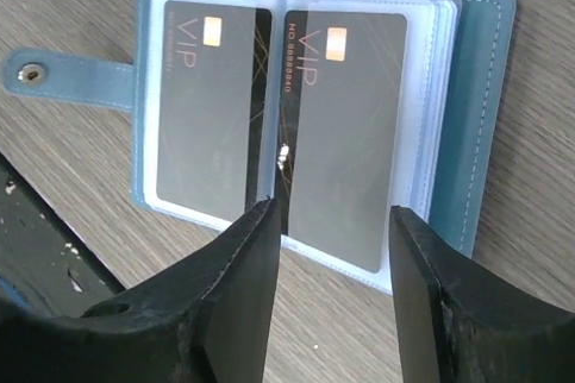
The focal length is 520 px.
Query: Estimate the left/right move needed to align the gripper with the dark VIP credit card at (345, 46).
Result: 0.5 centimetres to the right
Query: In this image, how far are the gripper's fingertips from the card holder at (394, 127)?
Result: 4.1 centimetres
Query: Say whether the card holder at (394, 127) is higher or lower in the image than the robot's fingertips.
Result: higher
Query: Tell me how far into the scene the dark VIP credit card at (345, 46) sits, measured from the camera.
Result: 17.6 centimetres
